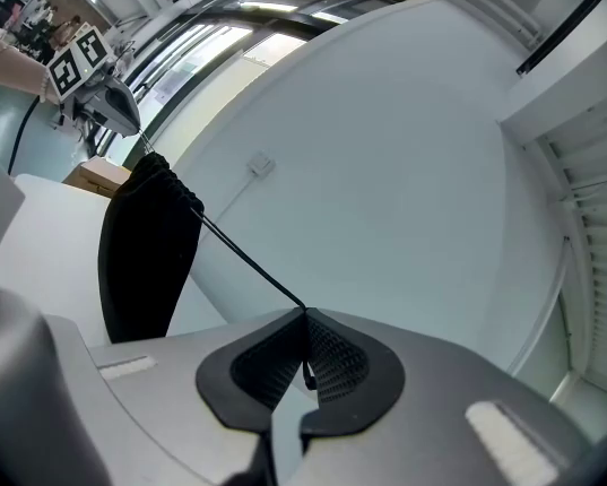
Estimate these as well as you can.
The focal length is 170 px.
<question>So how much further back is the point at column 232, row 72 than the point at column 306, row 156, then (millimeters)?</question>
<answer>385</answer>
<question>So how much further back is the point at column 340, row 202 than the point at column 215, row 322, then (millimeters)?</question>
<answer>119</answer>
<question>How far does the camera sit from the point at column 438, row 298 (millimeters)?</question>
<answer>611</answer>
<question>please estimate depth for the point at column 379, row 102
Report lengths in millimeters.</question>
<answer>590</answer>
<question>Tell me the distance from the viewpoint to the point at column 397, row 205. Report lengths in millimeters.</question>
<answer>610</answer>
